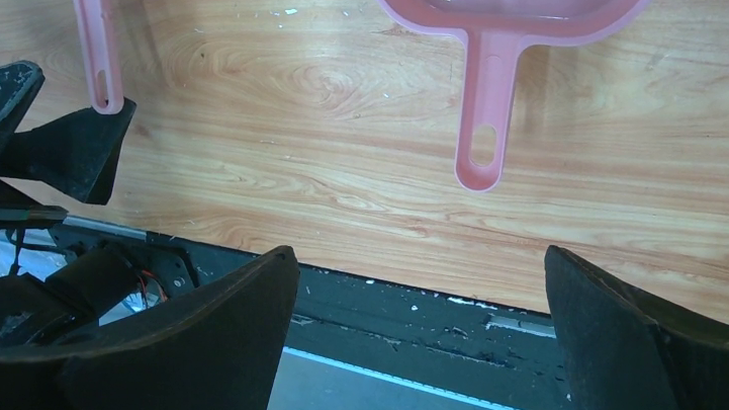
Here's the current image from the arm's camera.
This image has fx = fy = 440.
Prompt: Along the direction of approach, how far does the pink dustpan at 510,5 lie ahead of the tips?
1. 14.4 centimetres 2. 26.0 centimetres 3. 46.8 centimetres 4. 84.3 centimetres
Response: 1.

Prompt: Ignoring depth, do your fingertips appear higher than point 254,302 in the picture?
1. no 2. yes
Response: 2.

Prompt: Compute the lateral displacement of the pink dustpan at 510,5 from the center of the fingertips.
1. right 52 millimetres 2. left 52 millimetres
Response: 1.

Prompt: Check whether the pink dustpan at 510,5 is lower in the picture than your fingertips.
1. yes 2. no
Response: 2.

